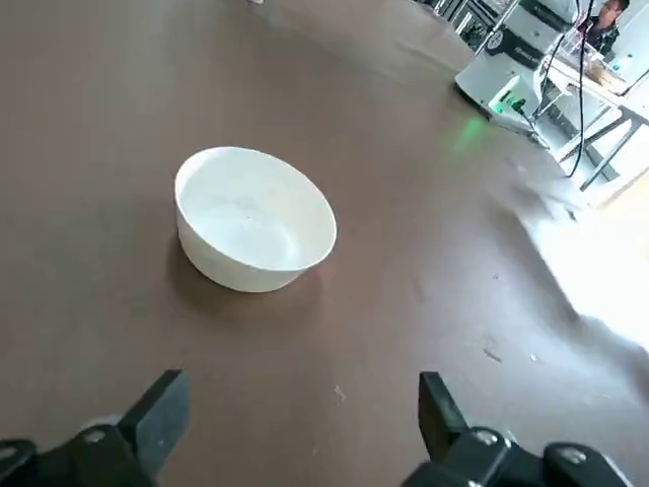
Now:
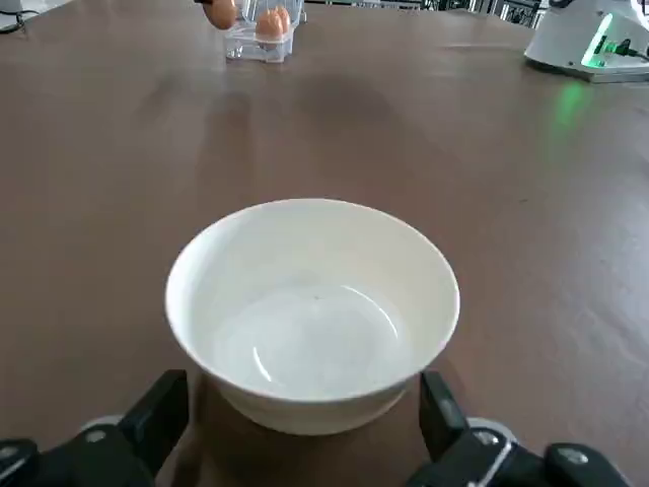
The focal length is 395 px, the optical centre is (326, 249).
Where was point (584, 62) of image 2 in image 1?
[490, 104]
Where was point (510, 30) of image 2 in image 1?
[455, 48]
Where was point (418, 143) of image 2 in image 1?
[347, 128]
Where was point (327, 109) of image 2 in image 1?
[287, 70]
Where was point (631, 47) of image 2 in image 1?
[523, 106]
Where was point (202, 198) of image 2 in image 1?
[177, 118]
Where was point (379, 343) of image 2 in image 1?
[282, 254]
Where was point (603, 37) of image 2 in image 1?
[508, 91]
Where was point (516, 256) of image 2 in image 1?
[380, 230]
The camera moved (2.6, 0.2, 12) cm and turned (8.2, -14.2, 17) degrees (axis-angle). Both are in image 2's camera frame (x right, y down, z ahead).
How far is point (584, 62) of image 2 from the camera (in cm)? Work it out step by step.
In image 1: (490, 104)
Lens distortion: small
Without the rotation = (490, 104) rotated by (-8.2, 14.2, -17) degrees = (558, 92)
Parallax in y = 92 - 62 = 30 px
Pixels from centre = 92 - 249 = -157 px
Depth = (focal length * move down - pixels from centre * move ahead) / parallax = (395 * 0.2 - (-157) * 12) / 30 = (79 - (-1884)) / 30 = 1963 / 30 = 65.4 cm
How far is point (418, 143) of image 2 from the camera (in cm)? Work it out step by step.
In image 1: (347, 128)
Lens distortion: small
Without the rotation = (347, 128) rotated by (-8.2, 14.2, -17) degrees = (416, 169)
Parallax in y = 169 - 143 = 26 px
Pixels from centre = 169 - 249 = -80 px
Depth = (focal length * move down - pixels from centre * move ahead) / parallax = (395 * 0.2 - (-80) * 12) / 26 = (79 - (-960)) / 26 = 1039 / 26 = 40.0 cm
